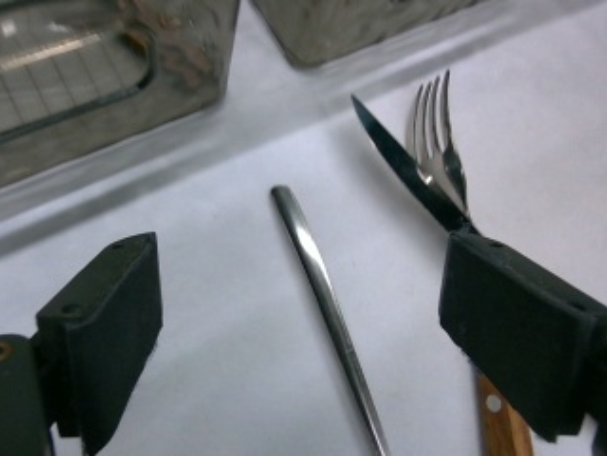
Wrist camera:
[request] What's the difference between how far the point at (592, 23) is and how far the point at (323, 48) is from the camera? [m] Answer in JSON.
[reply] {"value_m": 0.071}
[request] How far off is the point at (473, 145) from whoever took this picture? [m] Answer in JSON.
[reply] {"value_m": 0.204}
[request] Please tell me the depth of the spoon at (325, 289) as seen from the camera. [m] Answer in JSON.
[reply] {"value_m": 0.164}
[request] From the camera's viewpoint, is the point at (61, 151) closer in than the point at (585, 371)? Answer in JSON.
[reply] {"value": false}
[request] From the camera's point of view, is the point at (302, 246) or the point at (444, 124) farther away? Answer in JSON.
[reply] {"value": "point at (444, 124)"}
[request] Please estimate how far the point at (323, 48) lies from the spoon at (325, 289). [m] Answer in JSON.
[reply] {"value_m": 0.104}
